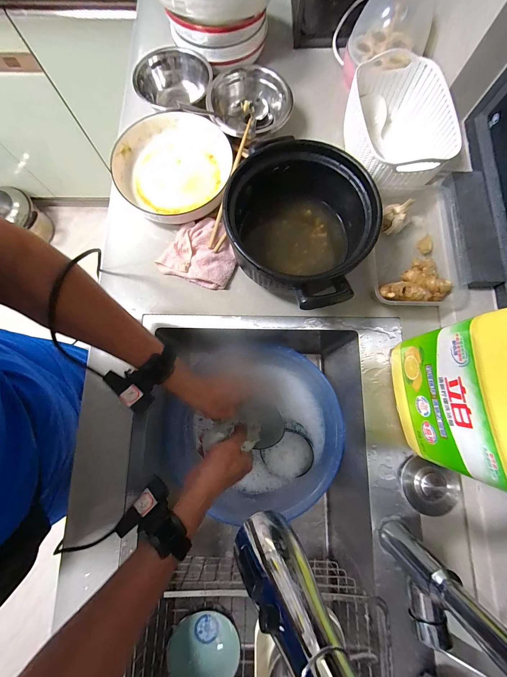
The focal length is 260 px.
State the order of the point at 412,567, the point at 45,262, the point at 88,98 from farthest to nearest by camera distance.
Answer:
the point at 88,98, the point at 412,567, the point at 45,262

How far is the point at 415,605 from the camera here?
1.059 ft

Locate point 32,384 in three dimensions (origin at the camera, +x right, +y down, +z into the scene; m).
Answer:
(-0.317, 0.065, 0.369)

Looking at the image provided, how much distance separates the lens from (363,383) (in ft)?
1.429

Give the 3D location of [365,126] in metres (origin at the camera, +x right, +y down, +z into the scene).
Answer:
(0.224, -0.424, 0.514)

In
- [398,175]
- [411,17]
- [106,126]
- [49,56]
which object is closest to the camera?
[398,175]

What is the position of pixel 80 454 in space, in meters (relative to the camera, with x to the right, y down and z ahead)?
(-0.292, 0.195, 0.433)

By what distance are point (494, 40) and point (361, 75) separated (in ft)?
0.598

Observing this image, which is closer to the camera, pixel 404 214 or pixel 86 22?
pixel 404 214

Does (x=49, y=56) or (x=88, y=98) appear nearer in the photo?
(x=49, y=56)

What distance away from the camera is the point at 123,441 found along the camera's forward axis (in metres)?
0.452

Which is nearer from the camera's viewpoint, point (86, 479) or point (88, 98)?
point (86, 479)

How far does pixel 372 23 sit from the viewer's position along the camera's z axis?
47.4 centimetres

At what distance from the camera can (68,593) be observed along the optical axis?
353mm

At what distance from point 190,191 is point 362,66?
36.4 cm

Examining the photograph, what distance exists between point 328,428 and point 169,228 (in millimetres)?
499

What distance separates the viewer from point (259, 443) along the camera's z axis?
462 mm

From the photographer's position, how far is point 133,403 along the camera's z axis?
34.6 cm

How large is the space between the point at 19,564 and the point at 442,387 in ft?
1.891

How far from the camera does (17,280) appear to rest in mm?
259

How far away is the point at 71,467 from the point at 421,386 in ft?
1.842

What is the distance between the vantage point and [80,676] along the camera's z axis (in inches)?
8.84

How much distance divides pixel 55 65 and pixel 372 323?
4.073ft
